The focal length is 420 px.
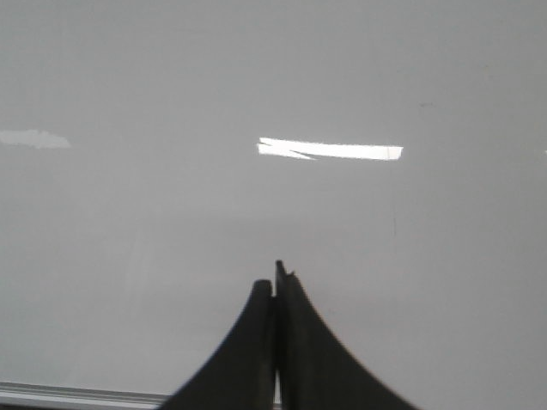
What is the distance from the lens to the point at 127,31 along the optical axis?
0.342 meters

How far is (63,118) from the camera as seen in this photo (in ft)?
1.146

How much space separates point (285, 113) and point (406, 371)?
0.750 ft

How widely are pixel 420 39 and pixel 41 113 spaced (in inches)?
12.23

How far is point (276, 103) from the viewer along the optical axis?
0.337 m

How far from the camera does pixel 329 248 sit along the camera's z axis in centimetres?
34.2

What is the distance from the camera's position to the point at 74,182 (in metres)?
0.351

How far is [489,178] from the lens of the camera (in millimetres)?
332

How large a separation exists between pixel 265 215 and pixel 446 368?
18.9 centimetres

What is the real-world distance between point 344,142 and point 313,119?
3.1 cm

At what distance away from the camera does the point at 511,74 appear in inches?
12.79

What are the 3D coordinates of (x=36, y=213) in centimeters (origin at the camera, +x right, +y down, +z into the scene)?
(-19.8, 0.7, 35.5)

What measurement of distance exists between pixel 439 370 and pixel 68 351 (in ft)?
1.000

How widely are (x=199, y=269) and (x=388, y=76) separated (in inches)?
8.50

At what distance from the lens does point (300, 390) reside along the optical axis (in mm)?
67

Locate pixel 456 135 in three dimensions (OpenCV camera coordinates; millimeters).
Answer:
(142, -54, 331)

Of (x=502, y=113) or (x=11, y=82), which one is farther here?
(x=11, y=82)

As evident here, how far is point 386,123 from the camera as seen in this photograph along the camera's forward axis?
1.094 feet

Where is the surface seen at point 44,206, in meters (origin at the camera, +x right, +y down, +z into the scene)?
(-0.191, 0.001, 0.354)

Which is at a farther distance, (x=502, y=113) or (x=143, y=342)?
(x=143, y=342)
